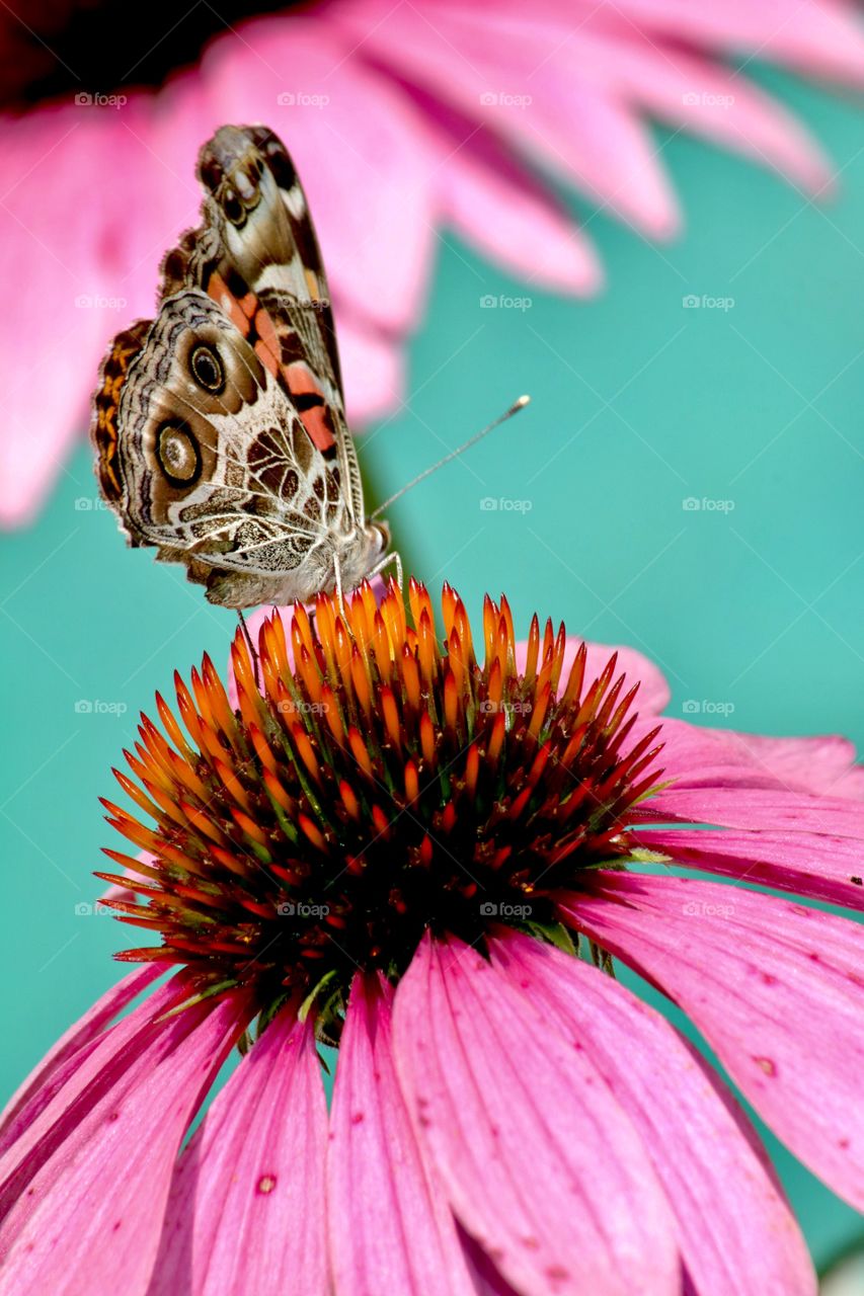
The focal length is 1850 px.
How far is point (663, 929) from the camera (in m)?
0.095
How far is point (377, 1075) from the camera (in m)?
0.090
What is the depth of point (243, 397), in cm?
11.3
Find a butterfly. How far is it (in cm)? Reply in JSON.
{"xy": [239, 398], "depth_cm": 11.3}
